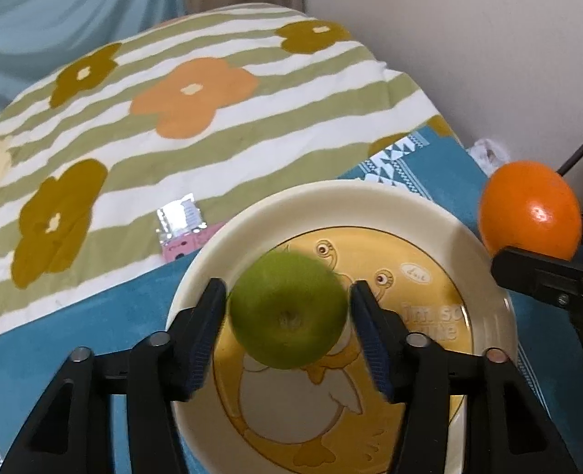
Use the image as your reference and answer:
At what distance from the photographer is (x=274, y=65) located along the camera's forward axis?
1.897ft

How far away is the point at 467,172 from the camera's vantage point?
0.21 metres

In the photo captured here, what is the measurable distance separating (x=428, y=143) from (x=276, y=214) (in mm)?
168

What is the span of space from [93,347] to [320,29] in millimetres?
863

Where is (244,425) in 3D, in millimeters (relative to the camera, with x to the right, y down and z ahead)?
(-25, 104, 128)

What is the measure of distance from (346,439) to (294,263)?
0.359ft

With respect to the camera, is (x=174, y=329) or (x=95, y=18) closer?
(x=174, y=329)

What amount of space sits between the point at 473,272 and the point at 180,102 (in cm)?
59.2

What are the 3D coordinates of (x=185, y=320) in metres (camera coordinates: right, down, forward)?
(-0.036, 0.029, 0.088)

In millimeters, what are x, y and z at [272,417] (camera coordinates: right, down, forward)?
(-10, 100, 132)

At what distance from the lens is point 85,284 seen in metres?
0.34

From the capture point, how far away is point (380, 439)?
12.5 centimetres

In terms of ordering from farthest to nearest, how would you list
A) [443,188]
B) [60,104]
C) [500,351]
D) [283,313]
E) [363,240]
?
[60,104] → [443,188] → [363,240] → [283,313] → [500,351]

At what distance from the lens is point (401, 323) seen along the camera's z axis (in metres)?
0.09

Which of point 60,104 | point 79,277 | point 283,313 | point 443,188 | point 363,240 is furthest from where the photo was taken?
point 60,104

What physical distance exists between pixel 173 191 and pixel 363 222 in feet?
1.17

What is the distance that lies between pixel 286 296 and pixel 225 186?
37.0 centimetres

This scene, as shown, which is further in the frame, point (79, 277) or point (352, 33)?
point (352, 33)

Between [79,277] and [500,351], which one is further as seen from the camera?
[79,277]

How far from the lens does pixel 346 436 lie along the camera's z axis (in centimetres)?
12.7

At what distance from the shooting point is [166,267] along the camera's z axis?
0.608 ft

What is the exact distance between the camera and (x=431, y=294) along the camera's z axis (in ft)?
0.54

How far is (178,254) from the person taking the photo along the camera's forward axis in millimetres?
373
